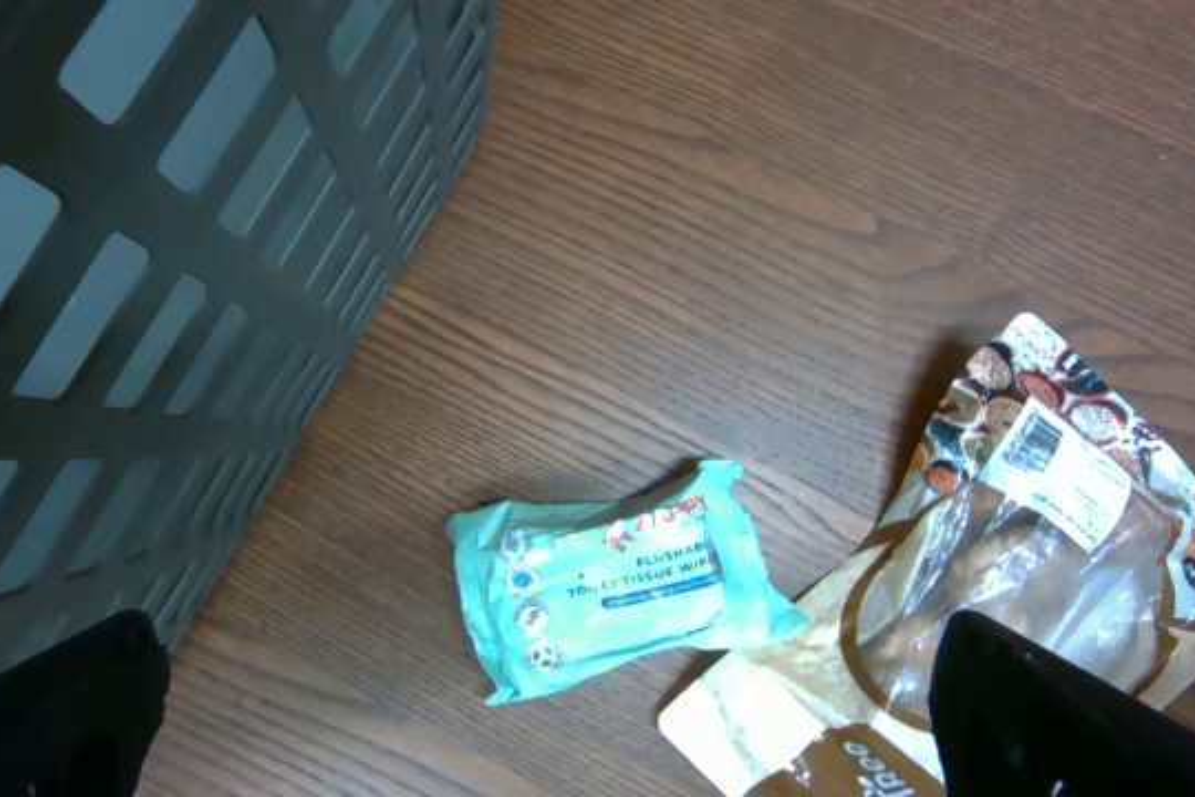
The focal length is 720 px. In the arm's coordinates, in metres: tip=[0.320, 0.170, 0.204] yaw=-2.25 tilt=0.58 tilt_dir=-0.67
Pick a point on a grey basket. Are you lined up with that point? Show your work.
Grey basket: pixel (138, 264)
Going straight down, the gripper lands at: (516, 549)
Error right in the image: about -0.067 m
Error up in the image: about 0.060 m
Image right, in the arm's axes = (cos(yaw), sin(yaw)) = (cos(-2.25), sin(-2.25)) = (-0.628, -0.778)
Image up, in the arm's axes = (-sin(yaw), cos(yaw)) = (0.778, -0.628)
Move = error right * image right + error up * image up = -0.067 * (-0.628, -0.778) + 0.060 * (0.778, -0.628) = (0.089, 0.014) m
Goal = tip + move = (0.320, 0.170) + (0.089, 0.014) = (0.409, 0.184) m
Length of the move = sqrt(0.089^2 + 0.014^2) = 0.090 m
Lined up (within 0.02 m)? 0.090 >= 0.02, so no
